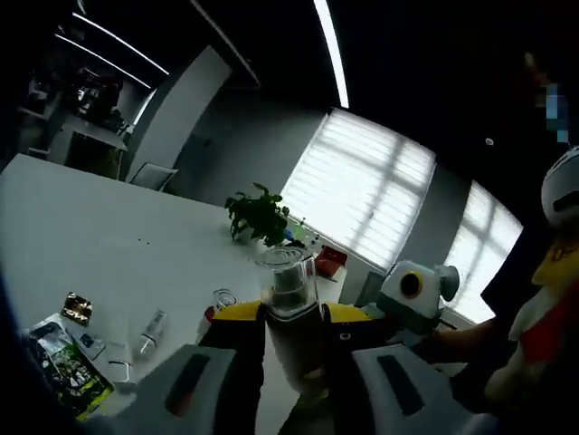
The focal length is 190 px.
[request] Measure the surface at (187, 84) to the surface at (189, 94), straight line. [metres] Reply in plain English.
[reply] My estimate is 0.17 metres.
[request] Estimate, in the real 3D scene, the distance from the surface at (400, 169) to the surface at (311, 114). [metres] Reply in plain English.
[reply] Somewhere around 1.57 metres.
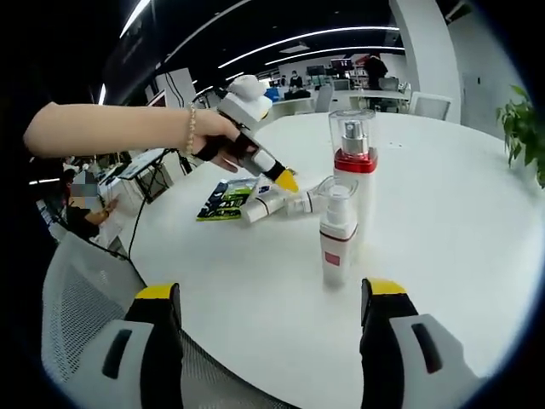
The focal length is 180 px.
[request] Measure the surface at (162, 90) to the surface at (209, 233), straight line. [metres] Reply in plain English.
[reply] My estimate is 0.67 metres.
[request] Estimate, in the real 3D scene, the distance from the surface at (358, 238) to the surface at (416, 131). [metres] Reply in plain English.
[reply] Somewhere around 0.66 metres.
